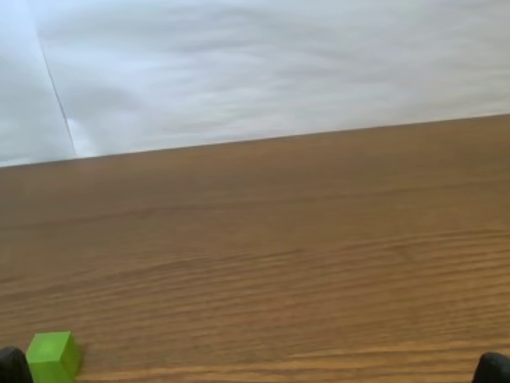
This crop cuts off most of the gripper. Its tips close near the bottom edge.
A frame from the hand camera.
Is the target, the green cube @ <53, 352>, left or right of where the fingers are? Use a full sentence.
To center on the green cube @ <53, 352>, the arm must translate left.

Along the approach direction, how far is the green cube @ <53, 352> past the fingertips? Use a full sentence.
The approach depth from the fingertips to the green cube @ <53, 352> is about 13.1 cm.

